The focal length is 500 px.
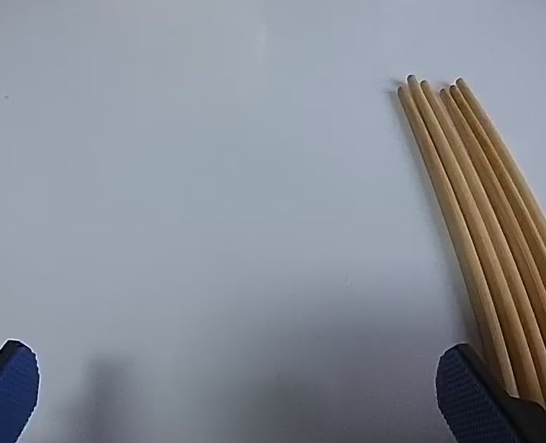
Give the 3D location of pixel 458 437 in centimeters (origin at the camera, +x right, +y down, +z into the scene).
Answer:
(4.3, 4.9, 10.1)

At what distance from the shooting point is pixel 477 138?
210 mm

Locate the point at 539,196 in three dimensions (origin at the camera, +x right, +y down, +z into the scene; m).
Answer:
(0.118, -0.010, 0.198)

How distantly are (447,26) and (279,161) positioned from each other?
153mm

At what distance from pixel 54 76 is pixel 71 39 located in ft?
0.099

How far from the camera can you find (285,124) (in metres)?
0.205

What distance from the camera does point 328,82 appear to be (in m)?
0.223

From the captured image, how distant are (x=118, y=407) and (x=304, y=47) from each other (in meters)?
0.183

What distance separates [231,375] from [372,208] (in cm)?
8.1

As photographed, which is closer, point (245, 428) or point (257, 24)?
point (245, 428)

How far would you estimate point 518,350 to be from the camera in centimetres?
15.3

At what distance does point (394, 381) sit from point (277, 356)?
0.124ft

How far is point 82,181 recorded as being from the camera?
179 millimetres

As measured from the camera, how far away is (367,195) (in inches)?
7.40

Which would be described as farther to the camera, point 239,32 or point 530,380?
point 239,32

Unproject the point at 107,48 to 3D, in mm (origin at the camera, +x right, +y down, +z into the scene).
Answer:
(-80, -85, 224)

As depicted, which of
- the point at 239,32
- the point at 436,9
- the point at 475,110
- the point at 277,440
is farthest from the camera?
the point at 436,9

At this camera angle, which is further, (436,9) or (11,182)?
(436,9)

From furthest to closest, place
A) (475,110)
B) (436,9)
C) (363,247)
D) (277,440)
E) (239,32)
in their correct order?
1. (436,9)
2. (239,32)
3. (475,110)
4. (363,247)
5. (277,440)

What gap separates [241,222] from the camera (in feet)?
0.576

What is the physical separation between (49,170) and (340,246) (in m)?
0.114

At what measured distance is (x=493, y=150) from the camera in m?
0.205

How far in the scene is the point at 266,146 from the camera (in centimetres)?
19.7
